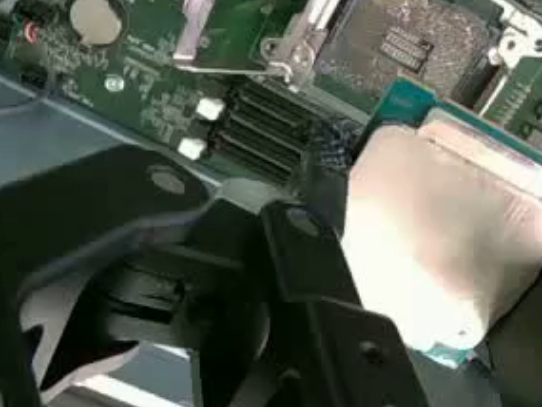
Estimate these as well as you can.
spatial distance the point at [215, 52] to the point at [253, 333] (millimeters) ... 239
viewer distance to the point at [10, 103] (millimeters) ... 326
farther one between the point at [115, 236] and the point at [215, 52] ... point at [215, 52]
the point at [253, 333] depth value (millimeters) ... 99
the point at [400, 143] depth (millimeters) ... 137
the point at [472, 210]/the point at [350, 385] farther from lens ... point at [472, 210]
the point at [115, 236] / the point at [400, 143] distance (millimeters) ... 62
